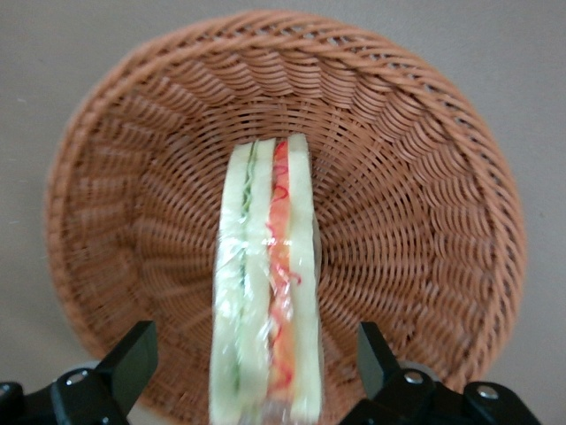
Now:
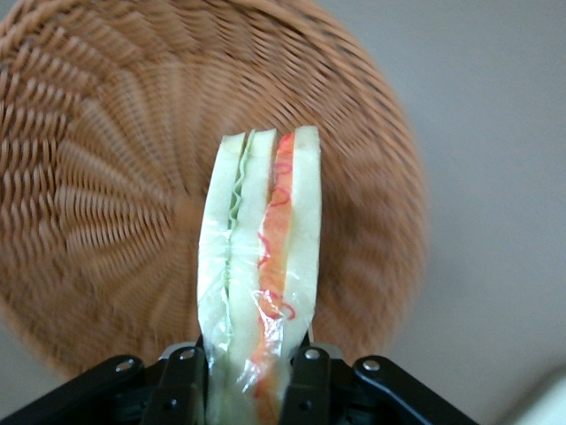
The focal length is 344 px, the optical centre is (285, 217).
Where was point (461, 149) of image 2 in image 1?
[546, 205]
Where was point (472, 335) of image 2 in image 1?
[533, 381]
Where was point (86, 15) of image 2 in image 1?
[192, 67]
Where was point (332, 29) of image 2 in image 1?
[451, 101]
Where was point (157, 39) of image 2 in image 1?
[254, 85]
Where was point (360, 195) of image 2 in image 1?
[444, 250]
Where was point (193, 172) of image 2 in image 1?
hidden
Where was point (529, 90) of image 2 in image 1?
out of view
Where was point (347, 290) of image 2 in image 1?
[420, 338]
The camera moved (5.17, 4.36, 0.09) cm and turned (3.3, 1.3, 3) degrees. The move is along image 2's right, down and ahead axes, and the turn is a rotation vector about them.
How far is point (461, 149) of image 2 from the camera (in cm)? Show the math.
In image 1: (546, 205)
Lens distortion: small
With the camera's turn undone = (546, 205) rotated by (-3.3, -1.3, -3) degrees = (533, 212)
Parallax in x = 533 - 461 = 72 px
Pixels from centre = 533 - 285 = 248 px
Depth = (focal length * move right - pixels from centre * move ahead) / parallax = (344 * 5.17 - 248 * 0.09) / 72 = (1778.48 - 22.32) / 72 = 1756.16 / 72 = 24.4 cm
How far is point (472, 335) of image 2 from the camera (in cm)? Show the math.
In image 1: (533, 381)
Lens distortion: small
With the camera's turn undone = (533, 381) rotated by (-3.3, -1.3, -3) degrees = (537, 390)
Parallax in x = 537 - 472 = 65 px
Pixels from centre = 537 - 285 = 252 px
Depth = (focal length * move right - pixels from centre * move ahead) / parallax = (344 * 5.17 - 252 * 0.09) / 65 = (1778.48 - 22.68) / 65 = 1755.8 / 65 = 27.0 cm
